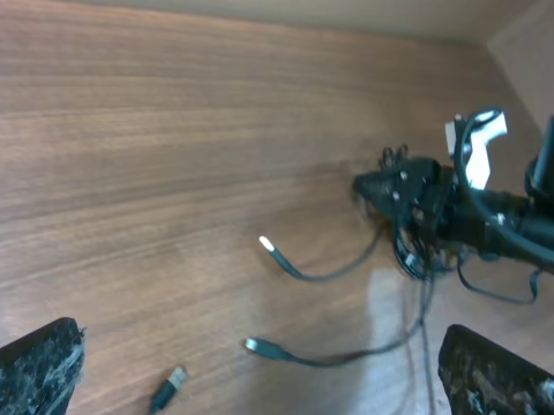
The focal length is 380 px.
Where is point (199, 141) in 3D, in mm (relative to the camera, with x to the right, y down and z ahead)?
(-79, -67, 378)

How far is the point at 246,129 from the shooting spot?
1.357 ft

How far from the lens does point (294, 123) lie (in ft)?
1.481

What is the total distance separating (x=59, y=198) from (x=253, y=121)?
0.216m

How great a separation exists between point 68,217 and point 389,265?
0.329 meters

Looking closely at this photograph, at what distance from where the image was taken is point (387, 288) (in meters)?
0.413

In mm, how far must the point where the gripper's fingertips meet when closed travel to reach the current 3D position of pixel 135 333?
222

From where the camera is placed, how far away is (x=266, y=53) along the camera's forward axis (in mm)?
478

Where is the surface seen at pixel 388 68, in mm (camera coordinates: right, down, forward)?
(176, -221, 598)

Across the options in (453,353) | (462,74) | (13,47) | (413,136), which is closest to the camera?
(453,353)

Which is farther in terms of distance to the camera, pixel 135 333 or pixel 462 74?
pixel 462 74

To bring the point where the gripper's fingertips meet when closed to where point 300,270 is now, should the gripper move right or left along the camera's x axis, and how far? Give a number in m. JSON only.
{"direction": "right", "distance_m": 0.027}

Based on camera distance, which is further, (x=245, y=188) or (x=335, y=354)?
(x=245, y=188)

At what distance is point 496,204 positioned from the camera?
32.4 cm

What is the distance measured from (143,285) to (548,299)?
0.559m

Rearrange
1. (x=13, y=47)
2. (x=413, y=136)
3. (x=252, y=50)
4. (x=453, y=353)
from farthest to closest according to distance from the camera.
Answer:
(x=413, y=136) → (x=252, y=50) → (x=13, y=47) → (x=453, y=353)

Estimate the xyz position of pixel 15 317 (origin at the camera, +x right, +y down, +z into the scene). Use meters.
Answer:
(-0.180, 0.076, 0.250)

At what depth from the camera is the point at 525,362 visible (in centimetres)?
7.2

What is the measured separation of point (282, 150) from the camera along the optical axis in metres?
0.424

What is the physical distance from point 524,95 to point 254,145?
0.681 meters

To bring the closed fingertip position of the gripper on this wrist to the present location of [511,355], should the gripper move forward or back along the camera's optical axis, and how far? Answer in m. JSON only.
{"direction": "back", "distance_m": 0.020}

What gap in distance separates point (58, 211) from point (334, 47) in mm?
438

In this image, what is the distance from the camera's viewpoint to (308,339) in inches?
13.59

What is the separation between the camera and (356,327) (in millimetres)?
375

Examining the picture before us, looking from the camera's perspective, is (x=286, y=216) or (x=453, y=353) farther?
(x=286, y=216)

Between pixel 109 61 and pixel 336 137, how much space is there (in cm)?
27.2

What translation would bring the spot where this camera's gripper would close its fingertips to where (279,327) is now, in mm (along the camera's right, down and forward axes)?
(6, 75, 242)
